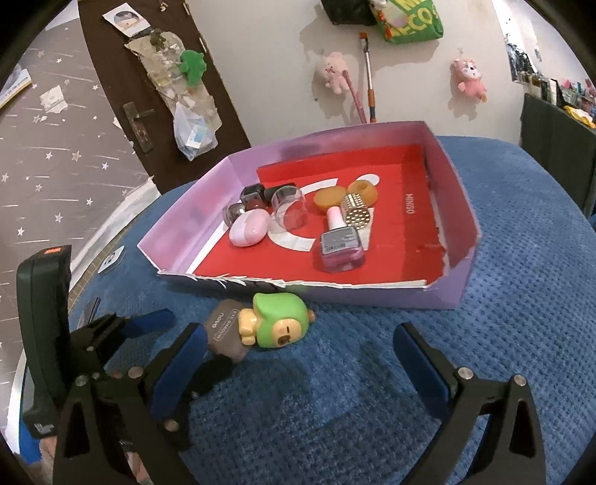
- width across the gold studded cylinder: 2.5 cm
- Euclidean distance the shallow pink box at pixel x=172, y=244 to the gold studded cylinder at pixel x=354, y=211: 23.0 cm
